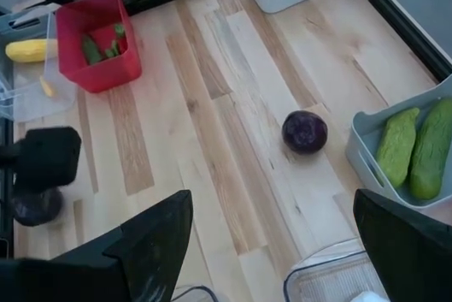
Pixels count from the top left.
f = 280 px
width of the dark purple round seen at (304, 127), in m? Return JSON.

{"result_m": 0.065}

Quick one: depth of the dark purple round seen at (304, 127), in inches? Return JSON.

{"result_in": 15.2}

